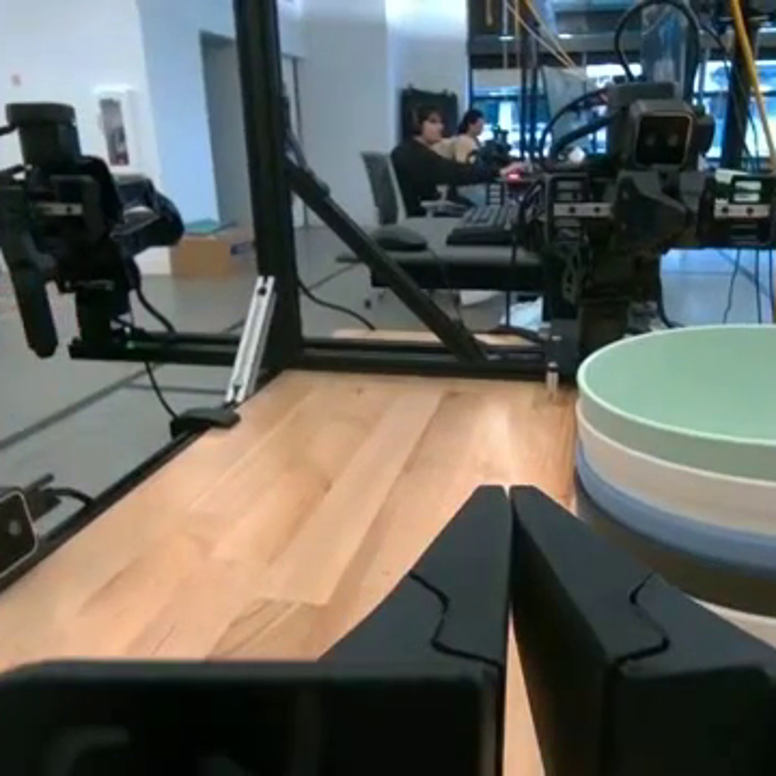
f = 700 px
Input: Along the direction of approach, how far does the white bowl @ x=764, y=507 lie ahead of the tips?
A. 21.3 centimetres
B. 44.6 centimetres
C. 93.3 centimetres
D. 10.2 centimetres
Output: D.
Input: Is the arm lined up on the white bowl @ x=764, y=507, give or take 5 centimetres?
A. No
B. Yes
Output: A.
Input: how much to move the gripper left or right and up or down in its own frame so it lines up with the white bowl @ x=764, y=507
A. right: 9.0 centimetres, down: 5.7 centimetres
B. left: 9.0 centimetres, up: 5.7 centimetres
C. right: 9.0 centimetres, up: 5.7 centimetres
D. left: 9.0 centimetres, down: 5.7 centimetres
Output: A.
